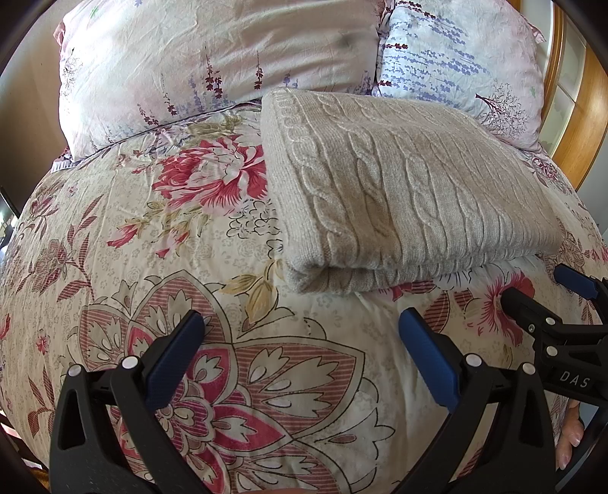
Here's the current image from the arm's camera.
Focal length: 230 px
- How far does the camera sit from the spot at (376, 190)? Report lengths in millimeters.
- ~99 millimeters.
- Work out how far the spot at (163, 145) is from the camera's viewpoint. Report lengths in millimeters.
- ~218 millimeters.
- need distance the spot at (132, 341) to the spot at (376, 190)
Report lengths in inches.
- ~6.0 inches.
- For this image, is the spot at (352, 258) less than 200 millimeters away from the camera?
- Yes.
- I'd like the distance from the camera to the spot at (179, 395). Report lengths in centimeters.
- ~8.6 centimeters.
